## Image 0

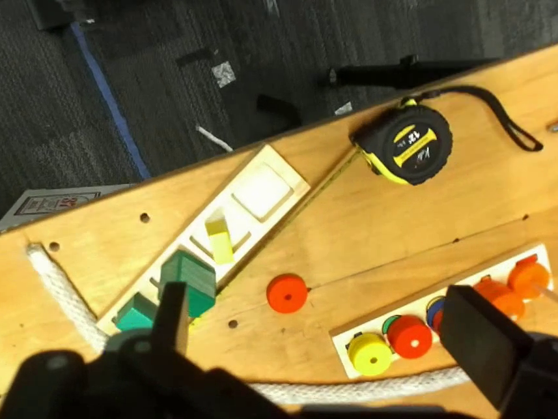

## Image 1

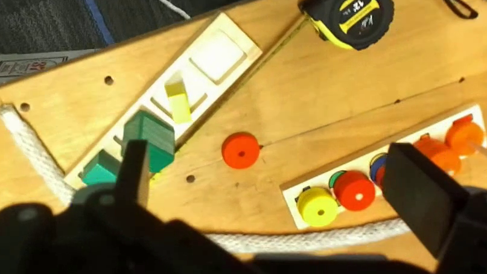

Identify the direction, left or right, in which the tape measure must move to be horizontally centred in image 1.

left

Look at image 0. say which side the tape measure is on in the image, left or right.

right

